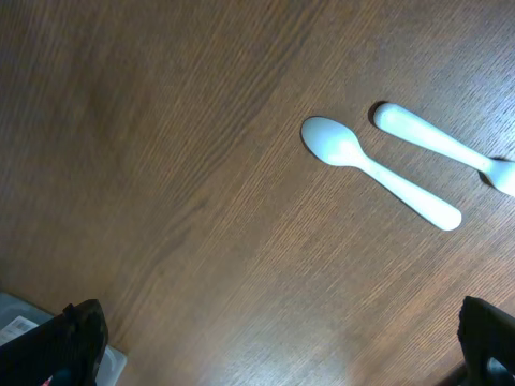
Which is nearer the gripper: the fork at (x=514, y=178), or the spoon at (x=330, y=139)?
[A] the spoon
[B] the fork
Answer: A
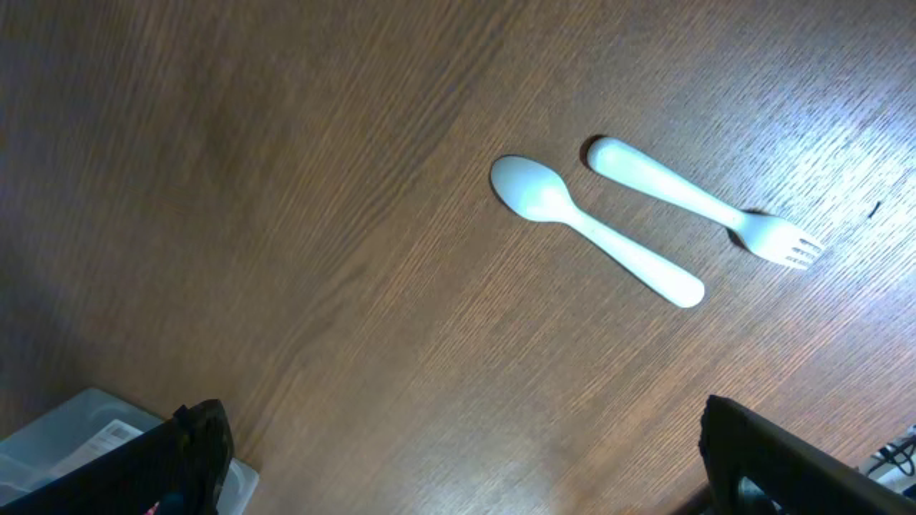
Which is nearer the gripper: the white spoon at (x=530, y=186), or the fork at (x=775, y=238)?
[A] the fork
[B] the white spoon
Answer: B
